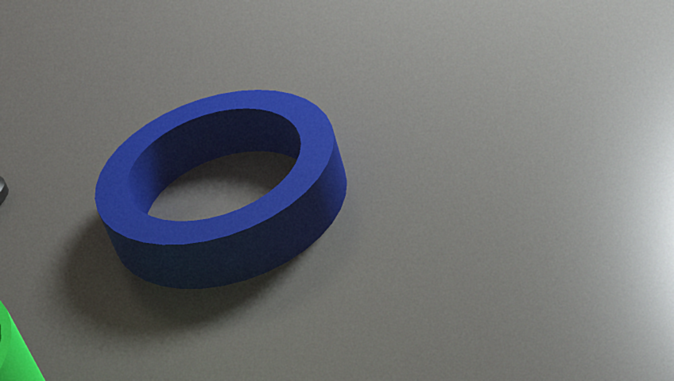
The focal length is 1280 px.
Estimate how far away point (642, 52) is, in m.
0.571
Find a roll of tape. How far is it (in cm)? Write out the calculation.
Position in the image: (238, 232)
Endpoints: (106, 231), (337, 148)
Size in the image = sqrt((337 - 106)^2 + (231 - 148)^2) = 245 px
Real size: about 10.0 cm
Distance = focal length * real size / size in the image = 1280 * 10.0 / 245 = 52.2 cm
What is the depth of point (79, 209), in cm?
57.8
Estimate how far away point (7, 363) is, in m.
0.350
